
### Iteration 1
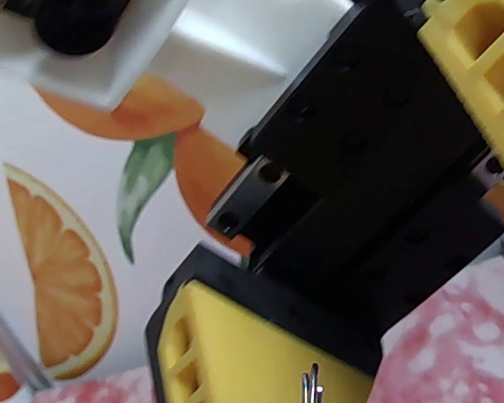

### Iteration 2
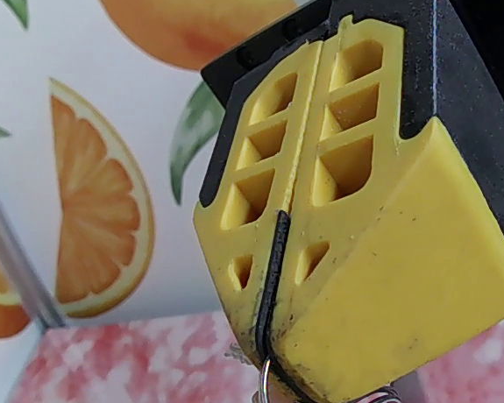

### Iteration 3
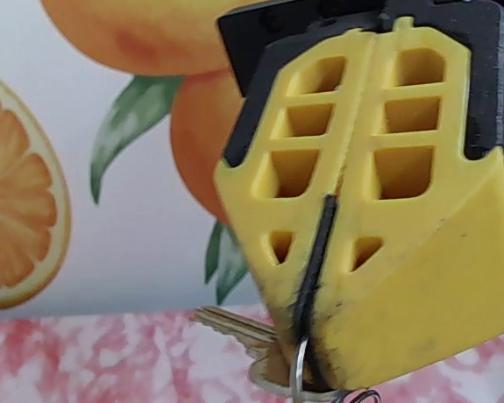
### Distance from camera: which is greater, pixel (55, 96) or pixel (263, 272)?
pixel (55, 96)

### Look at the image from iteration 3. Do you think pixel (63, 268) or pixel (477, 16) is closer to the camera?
pixel (477, 16)

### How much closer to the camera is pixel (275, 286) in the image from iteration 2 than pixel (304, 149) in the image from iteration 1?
0.06 m

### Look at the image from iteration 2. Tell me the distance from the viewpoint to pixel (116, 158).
0.70 m

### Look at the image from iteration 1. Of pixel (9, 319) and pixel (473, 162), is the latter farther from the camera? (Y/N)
N

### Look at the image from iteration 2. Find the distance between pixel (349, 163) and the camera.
0.09 m

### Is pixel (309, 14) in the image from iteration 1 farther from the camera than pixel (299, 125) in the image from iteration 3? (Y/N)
Y

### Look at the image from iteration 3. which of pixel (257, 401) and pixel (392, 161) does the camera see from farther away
pixel (257, 401)

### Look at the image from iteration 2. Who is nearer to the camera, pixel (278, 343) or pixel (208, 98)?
pixel (278, 343)

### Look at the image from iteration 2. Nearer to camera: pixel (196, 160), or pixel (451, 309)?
pixel (451, 309)

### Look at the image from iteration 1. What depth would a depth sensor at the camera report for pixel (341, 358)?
0.15 m

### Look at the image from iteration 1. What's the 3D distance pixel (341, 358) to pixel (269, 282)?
0.03 m

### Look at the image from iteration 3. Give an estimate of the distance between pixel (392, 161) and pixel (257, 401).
0.52 m

